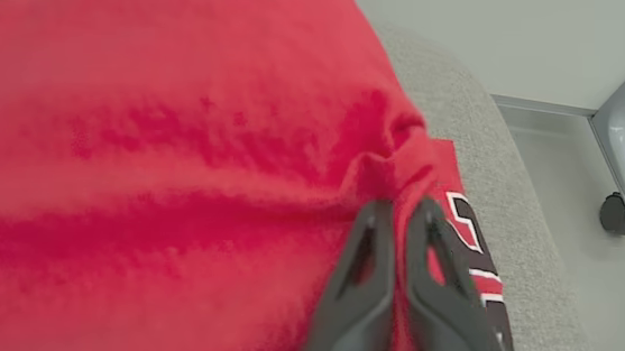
From the camera, how far is the dark caster seen at (614, 214)?
74 centimeters
From the camera, how far is pixel (411, 1)?
63 centimeters
From the camera, how far is pixel (408, 18)?
65 centimeters
